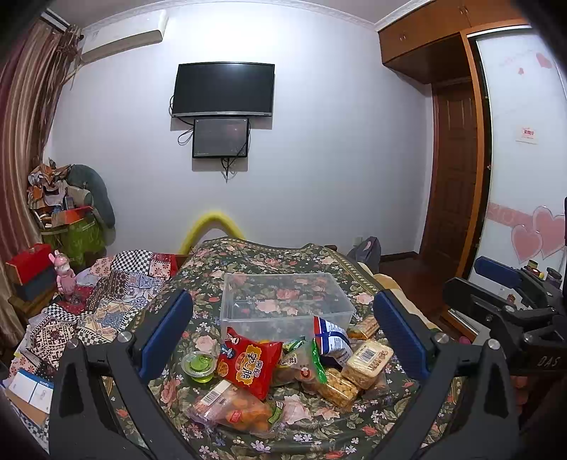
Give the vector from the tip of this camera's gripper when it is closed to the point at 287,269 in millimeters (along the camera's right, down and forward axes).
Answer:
(13, 109, 614)

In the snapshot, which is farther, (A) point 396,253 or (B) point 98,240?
(A) point 396,253

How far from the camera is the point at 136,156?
4.234ft

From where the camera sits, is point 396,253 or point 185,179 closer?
point 185,179

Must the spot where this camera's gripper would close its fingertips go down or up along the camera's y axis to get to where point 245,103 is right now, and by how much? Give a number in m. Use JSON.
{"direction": "up", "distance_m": 0.911}

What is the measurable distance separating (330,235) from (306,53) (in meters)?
1.595

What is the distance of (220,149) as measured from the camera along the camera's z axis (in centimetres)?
138.0

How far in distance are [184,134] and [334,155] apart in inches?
45.92

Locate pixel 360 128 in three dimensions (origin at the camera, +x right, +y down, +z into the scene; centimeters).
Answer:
(64.8, -84.9, 163.8)

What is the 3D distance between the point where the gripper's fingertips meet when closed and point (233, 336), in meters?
0.246

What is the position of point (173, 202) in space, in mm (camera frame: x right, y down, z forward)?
(-822, -190, 1467)

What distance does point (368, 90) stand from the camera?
1548mm

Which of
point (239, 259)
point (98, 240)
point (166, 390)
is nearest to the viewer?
point (166, 390)

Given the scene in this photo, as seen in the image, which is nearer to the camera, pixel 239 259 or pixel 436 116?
pixel 239 259

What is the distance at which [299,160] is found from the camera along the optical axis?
160.5cm

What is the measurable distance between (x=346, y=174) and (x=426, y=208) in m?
1.094

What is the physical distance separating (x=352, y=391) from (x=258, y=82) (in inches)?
66.46

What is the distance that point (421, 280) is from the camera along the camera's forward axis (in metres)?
1.735

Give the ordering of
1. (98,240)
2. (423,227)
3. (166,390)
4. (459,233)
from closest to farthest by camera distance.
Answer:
(166,390), (98,240), (459,233), (423,227)

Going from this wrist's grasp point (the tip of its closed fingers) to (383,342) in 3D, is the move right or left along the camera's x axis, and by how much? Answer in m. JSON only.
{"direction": "right", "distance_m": 0.207}

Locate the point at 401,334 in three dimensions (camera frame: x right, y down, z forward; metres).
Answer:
(0.053, 0.048, 0.079)

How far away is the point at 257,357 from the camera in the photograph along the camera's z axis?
0.273 meters

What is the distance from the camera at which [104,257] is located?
1354 millimetres

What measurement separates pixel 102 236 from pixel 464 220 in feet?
10.388

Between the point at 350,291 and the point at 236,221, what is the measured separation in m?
1.202

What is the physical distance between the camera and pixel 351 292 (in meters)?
0.584

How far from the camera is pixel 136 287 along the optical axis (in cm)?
80.9
